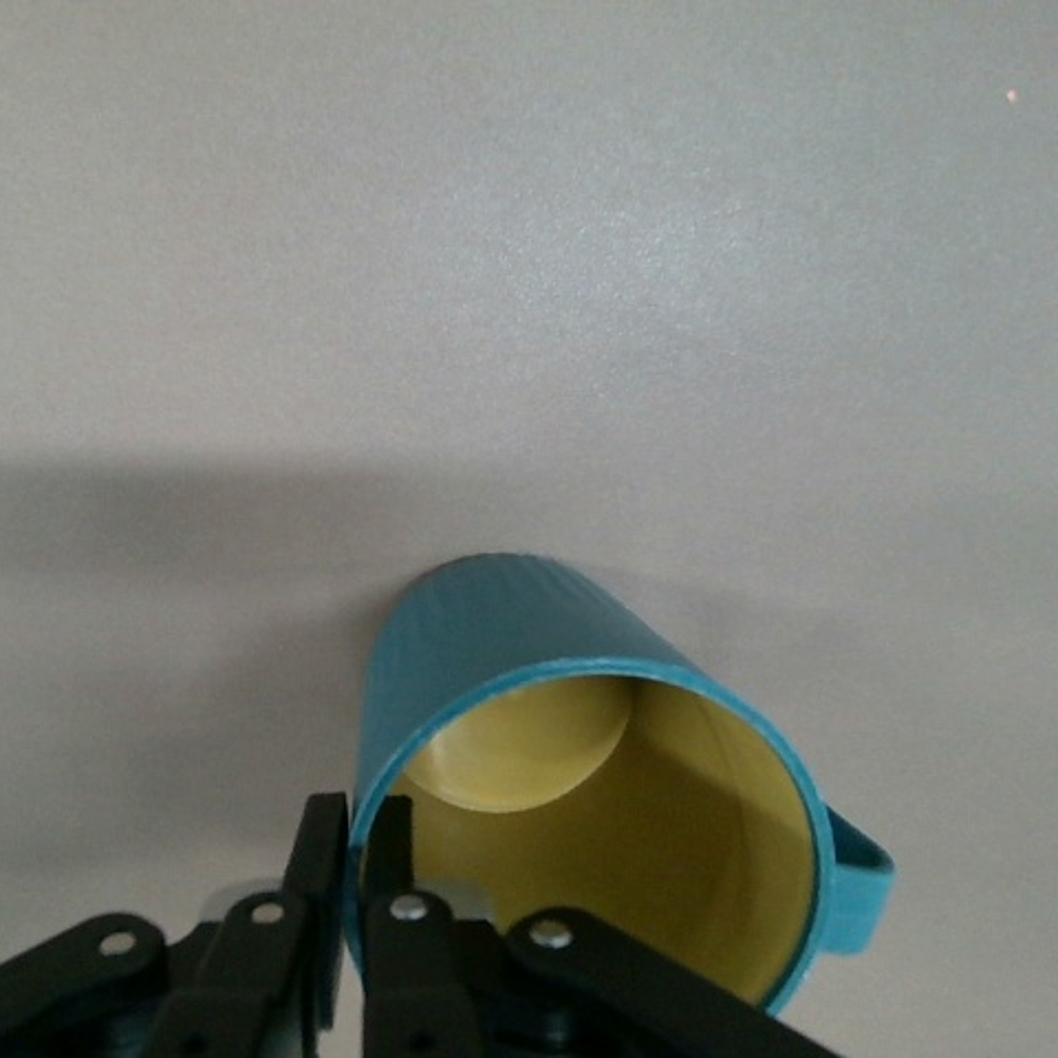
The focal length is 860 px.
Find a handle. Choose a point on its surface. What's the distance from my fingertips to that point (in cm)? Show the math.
Where the fingertips would meet: pixel (359, 843), depth ≈ 16.4 cm
Handle: pixel (862, 882), depth ≈ 14.8 cm
Ahead = object depth - fingertip depth = 14.8 - 16.4 = -1.6 cm
Right of the fingertips ≈ 8.9 cm
Down from the fingertips ≈ 0.1 cm
Distance = √(ahead² + right² + down²) = √((-1.6)² + 8.9² + 0.1²) = 9.0 cm
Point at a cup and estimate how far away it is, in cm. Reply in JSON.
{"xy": [574, 765], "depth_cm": 21.9}
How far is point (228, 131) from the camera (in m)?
0.206
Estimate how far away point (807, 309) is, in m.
0.214
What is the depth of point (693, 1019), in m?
0.093
